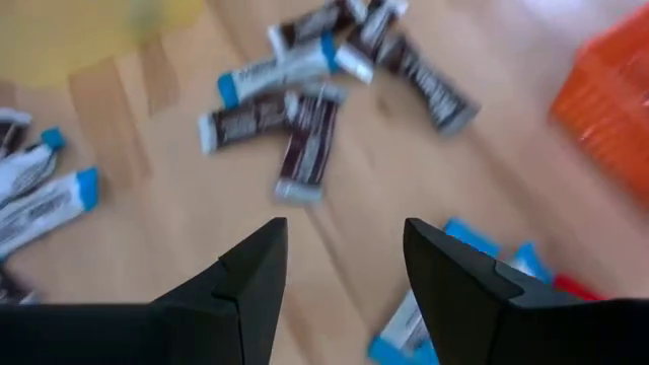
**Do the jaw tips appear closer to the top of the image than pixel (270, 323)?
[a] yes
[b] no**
[a]

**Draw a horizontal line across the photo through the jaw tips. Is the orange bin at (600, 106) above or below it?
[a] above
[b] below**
[a]

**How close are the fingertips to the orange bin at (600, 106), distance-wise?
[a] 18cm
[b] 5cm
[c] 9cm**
[a]

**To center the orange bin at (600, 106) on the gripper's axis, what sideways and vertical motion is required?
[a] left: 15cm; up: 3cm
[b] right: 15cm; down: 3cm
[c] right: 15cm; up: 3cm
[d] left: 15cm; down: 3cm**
[c]

